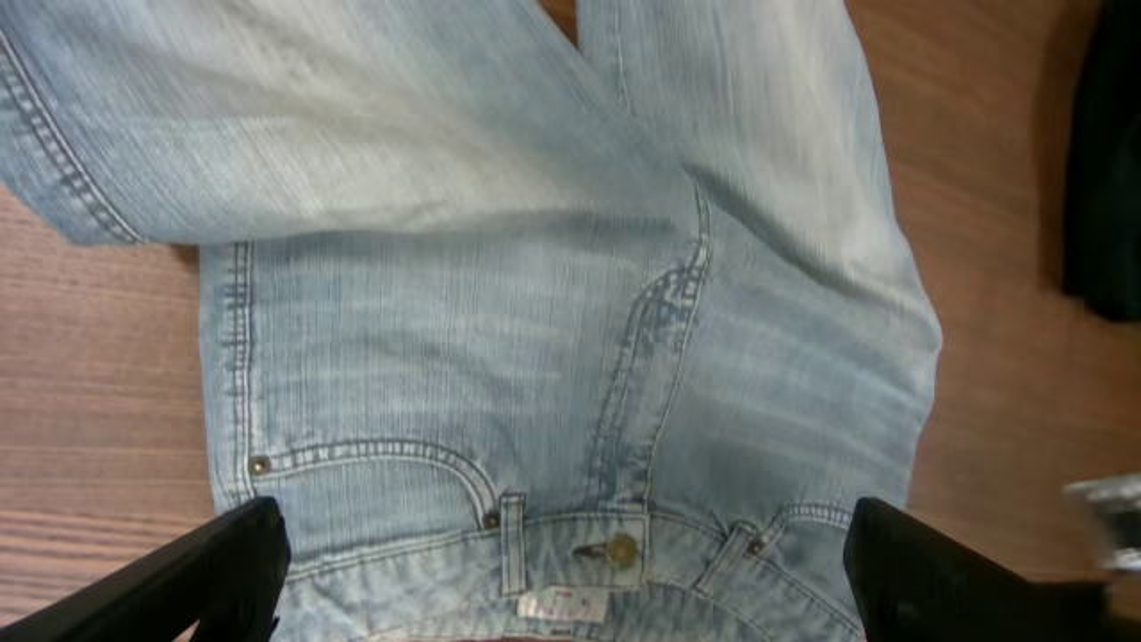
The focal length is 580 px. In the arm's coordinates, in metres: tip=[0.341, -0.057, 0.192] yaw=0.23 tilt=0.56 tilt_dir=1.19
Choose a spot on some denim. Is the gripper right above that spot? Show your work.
Denim: pixel (573, 327)
Going straight down, the gripper lands at: (432, 389)
Offset right in the picture ≈ 0.071 m
Offset up in the picture ≈ 0.031 m
Picture right, in the arm's axes = (cos(yaw), sin(yaw)) = (cos(0.23), sin(0.23)) = (0.974, 0.228)
Picture up, in the arm's axes = (-sin(yaw), cos(yaw)) = (-0.228, 0.974)
Move = offset right × picture right + offset up × picture up = 0.071 × (0.974, 0.228) + 0.031 × (-0.228, 0.974) = (0.062, 0.046) m
Target = tip + move = (0.341, -0.057) + (0.062, 0.046) = (0.403, -0.011) m
Length of the move = √(0.062² + 0.046²) = 0.077 m
Lined up (within 0.02 m)? 0.077 ≥ 0.02, so no
